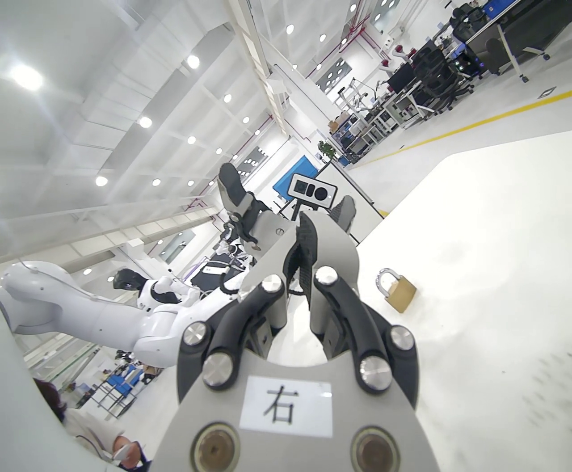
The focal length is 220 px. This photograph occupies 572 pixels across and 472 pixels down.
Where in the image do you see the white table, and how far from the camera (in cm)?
(481, 250), 26.5 cm

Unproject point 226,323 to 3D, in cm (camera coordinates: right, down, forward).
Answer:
(-2.1, 3.3, 7.0)

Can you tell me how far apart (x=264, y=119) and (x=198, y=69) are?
9.333 feet

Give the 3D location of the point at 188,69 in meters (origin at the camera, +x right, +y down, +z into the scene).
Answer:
(-1.607, -2.416, 3.193)

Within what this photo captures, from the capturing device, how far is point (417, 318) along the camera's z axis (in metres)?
0.271

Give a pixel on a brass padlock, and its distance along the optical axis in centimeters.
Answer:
[400,292], 30.2 centimeters

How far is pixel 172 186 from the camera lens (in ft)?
16.779

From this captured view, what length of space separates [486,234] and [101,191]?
4836 mm

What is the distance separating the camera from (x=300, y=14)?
3969mm

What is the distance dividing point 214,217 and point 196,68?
3.644 metres

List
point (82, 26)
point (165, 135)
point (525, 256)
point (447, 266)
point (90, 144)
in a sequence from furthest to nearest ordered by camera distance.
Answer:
point (165, 135)
point (90, 144)
point (82, 26)
point (447, 266)
point (525, 256)

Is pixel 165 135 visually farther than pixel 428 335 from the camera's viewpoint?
Yes

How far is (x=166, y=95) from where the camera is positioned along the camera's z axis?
319.4 cm

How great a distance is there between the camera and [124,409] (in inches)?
150.99

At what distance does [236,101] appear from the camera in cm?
468.8

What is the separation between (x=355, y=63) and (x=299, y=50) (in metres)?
1.783

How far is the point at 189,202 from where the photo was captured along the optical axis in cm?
596.5

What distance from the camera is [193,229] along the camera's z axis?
582.3cm

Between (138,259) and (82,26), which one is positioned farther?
(138,259)
